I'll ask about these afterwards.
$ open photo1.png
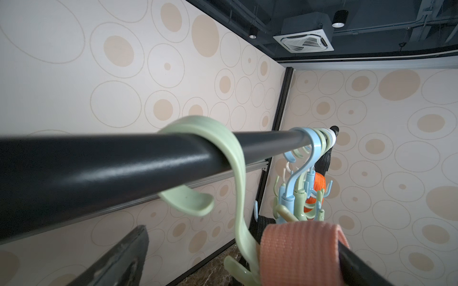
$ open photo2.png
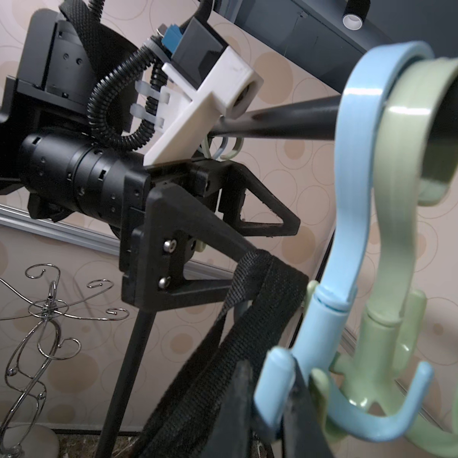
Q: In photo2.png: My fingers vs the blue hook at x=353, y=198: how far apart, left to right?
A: Right by 0.9 inches.
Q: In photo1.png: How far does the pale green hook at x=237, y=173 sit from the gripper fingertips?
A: 1.6 inches.
